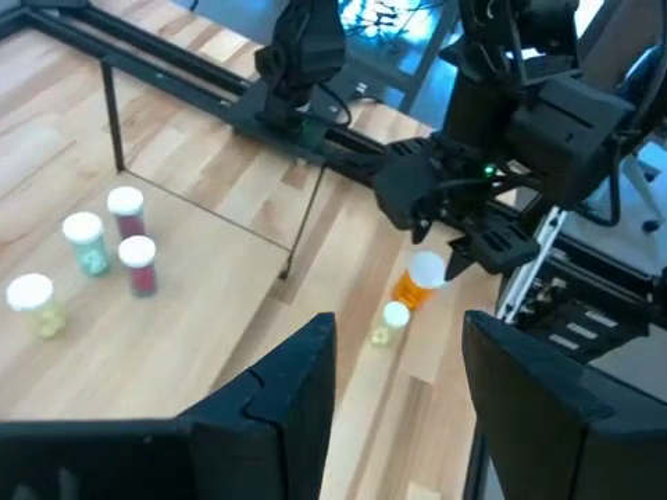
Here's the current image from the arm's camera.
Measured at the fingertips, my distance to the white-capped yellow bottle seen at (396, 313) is 34.1 centimeters.
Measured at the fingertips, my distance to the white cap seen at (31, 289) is 31.9 centimeters.
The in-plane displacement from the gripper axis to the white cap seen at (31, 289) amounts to 24.3 centimeters to the left and 7.6 centimeters down.
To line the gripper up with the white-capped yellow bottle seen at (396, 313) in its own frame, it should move 2.6 centimeters to the right and 15.2 centimeters down.
